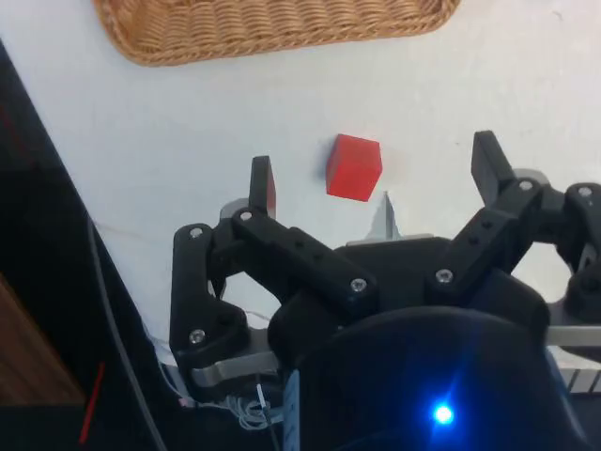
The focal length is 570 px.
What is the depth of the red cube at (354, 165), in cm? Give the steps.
True size ≈ 6.8 cm
Opposite edges: (347, 197), (361, 138)
Size in pixels = √((361 − 347)² + (197 − 138)²) = 61 px
Distance = focal length × true size ÷ size in pixels = 570 × 6.8 ÷ 61 = 63.5 cm
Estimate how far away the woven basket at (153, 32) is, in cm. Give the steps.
True size ≈ 26.7 cm
Opposite edges: (107, 32), (424, 32)
Size in pixels = 424 − 107 = 317 px
Distance = focal length × true size ÷ size in pixels = 570 × 26.7 ÷ 317 = 48.0 cm
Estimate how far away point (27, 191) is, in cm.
105.6
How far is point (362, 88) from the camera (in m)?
0.595
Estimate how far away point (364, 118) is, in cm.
62.2
